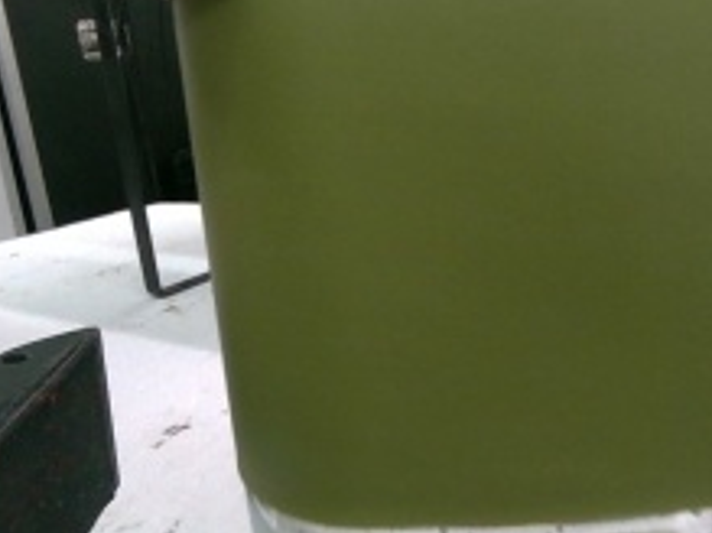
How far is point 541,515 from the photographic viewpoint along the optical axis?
0.06 meters

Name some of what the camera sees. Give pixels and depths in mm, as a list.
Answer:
- jar (528, 294): 54 mm

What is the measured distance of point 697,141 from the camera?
5.1 centimetres

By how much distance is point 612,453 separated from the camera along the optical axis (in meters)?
0.06

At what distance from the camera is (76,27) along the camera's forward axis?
1.99 metres

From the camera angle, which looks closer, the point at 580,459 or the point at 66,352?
the point at 580,459

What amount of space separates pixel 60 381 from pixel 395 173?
0.161 ft

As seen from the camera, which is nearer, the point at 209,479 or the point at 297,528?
the point at 297,528

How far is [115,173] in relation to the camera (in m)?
2.10

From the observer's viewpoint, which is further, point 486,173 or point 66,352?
point 66,352

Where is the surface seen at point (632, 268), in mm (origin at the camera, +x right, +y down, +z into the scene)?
(21, 0, 53)

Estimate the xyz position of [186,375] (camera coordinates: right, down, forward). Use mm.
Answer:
(-69, 45, 290)

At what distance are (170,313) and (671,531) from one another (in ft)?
1.10

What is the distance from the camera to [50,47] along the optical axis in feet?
6.37

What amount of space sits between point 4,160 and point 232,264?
2089 mm

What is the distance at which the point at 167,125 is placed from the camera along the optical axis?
2098mm

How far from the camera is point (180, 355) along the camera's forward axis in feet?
1.02
